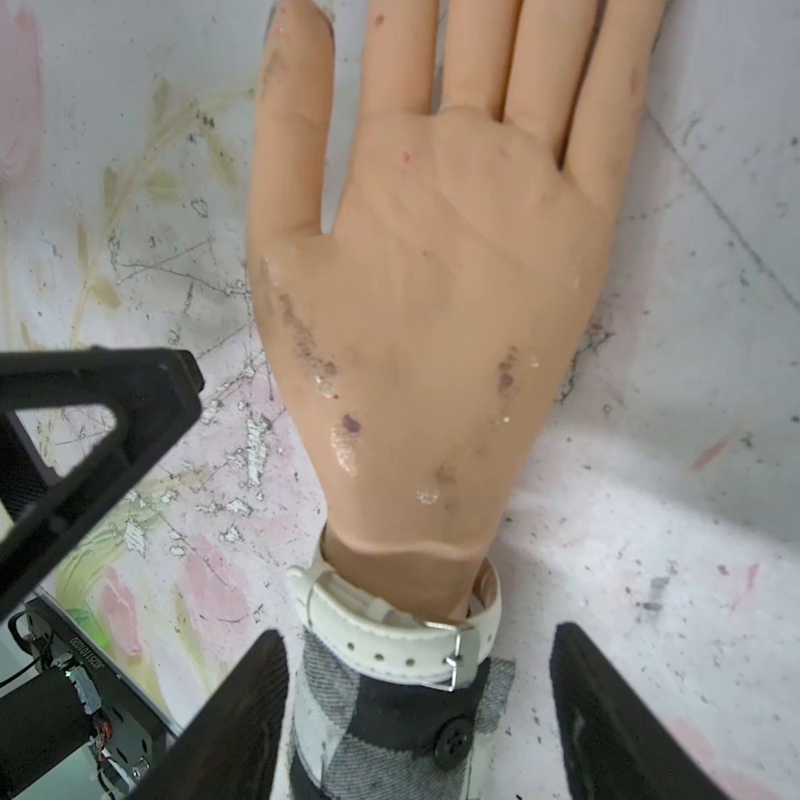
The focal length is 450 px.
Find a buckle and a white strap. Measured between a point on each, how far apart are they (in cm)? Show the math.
Buckle: pixel (463, 658), depth: about 11.4 cm
White strap: pixel (404, 650), depth: about 11.0 cm
Gap across the image: about 1.5 cm
Depth gap = 11.4 - 11.0 = 0.4 cm
Total distance = sqrt(gap across the image^2 + depth gap^2) = sqrt(1.5^2 + 0.4^2) = 1.6 cm
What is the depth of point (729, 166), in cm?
10.0
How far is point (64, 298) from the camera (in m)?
0.27
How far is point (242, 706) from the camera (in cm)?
7.2
